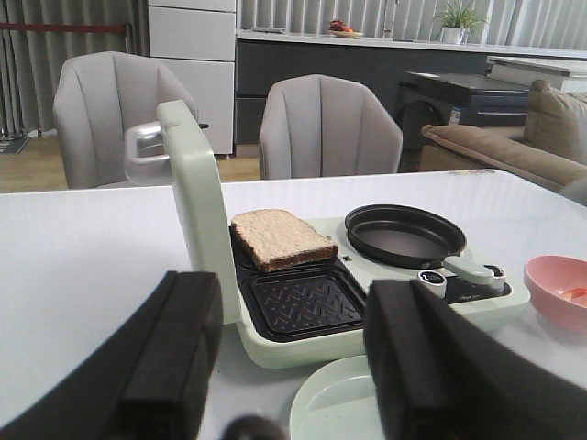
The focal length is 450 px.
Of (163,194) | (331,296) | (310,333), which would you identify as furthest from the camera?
(163,194)

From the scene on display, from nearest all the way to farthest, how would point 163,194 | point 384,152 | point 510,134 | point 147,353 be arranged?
point 147,353 < point 163,194 < point 384,152 < point 510,134

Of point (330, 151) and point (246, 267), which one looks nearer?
point (246, 267)

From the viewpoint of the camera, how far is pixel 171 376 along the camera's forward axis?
78 mm

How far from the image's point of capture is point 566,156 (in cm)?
179.5

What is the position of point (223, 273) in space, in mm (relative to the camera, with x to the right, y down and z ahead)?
(-59, 61, 372)

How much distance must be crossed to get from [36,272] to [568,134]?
1869 mm

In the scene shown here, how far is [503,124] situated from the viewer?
215.5 cm

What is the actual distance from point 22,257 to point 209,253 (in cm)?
41.8

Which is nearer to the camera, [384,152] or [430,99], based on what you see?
[384,152]

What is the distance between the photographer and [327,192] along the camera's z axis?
3.128 ft

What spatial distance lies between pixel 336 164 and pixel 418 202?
610mm

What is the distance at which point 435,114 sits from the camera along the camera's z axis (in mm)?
2228

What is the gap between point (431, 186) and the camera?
1032 millimetres

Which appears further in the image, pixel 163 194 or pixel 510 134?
pixel 510 134

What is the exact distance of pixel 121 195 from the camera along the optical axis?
2.802 feet

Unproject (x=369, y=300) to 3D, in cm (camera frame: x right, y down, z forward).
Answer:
(1.9, 2.6, 11.4)

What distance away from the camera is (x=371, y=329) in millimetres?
108

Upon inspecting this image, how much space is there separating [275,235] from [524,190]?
2.397ft

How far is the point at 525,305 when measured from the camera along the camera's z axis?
1.708 ft

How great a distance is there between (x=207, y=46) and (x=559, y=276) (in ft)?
9.52

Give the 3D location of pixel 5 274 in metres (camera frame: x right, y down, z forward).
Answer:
(-0.377, 0.098, 0.594)

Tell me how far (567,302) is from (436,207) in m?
0.41
